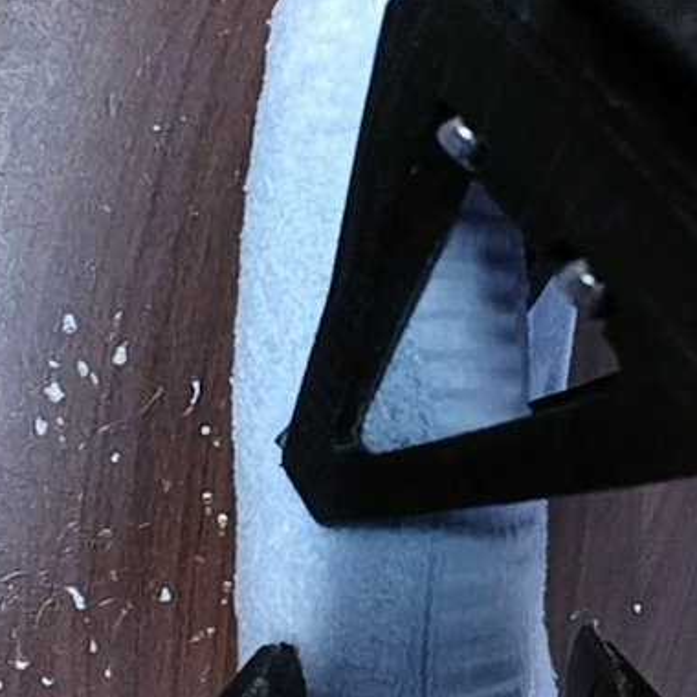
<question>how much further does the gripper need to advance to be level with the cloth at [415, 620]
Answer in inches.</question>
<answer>0.2 inches.</answer>
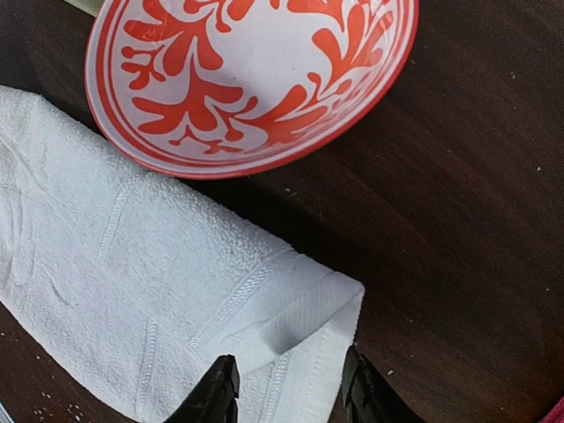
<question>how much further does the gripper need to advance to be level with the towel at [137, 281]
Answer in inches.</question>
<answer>2.0 inches.</answer>
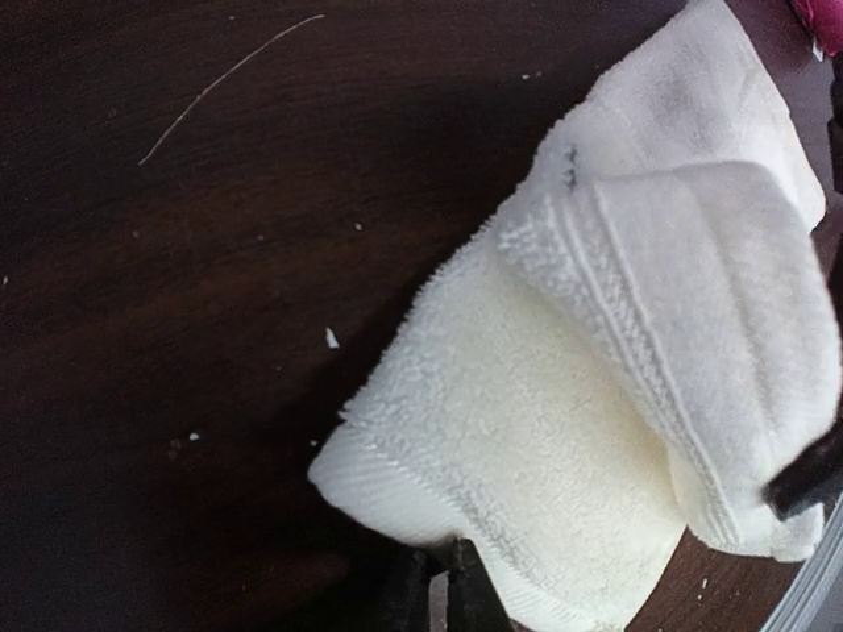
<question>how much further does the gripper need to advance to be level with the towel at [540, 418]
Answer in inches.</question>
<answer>0.7 inches.</answer>
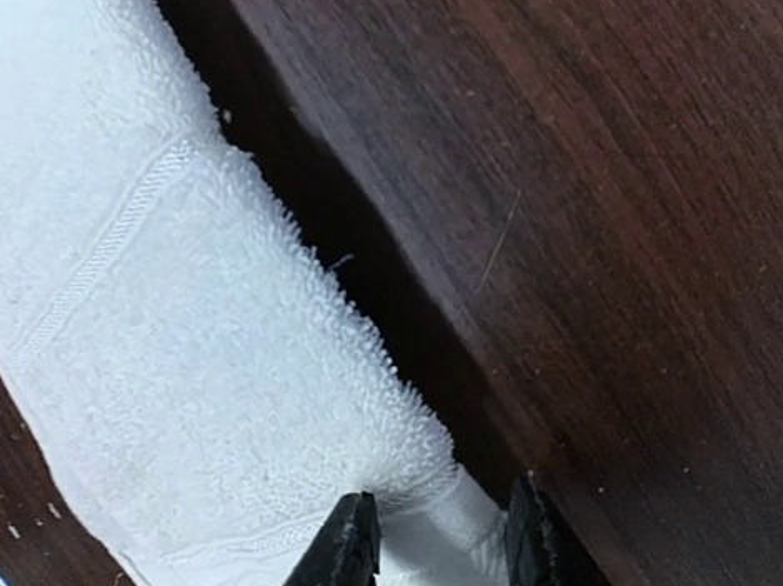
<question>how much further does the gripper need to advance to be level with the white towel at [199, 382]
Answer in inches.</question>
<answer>0.8 inches.</answer>
